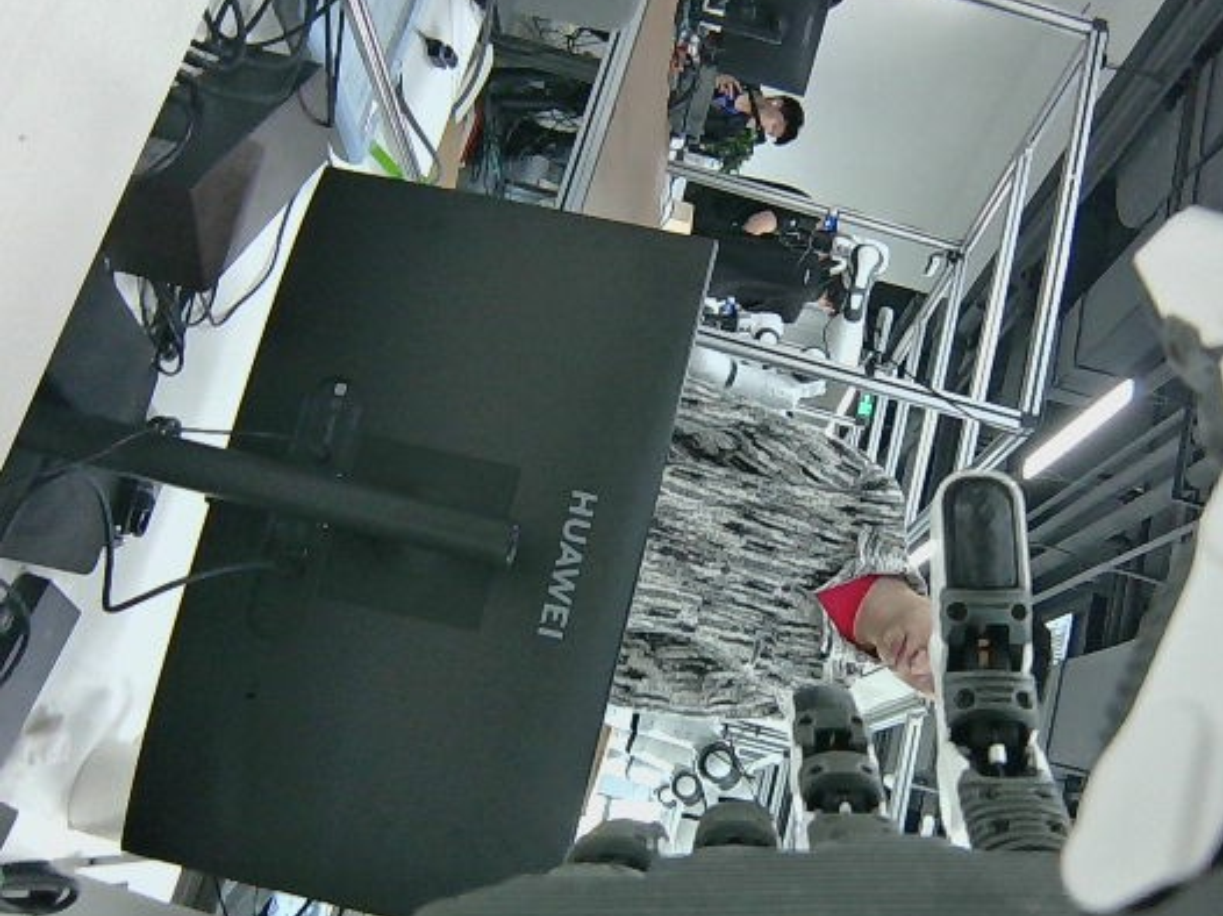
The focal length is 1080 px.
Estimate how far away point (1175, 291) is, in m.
0.13
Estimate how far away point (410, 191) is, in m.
0.83
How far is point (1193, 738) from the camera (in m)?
0.10
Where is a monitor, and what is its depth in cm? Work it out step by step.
Position in the image: (380, 714)
Edges: (331, 901), (500, 203)
Size in pixels = √((500 − 331)² + (901 − 203)²) = 718 px
True size ≈ 52.3 cm
Distance = focal length × true size ÷ size in pixels = 1080 × 52.3 ÷ 718 = 78.7 cm
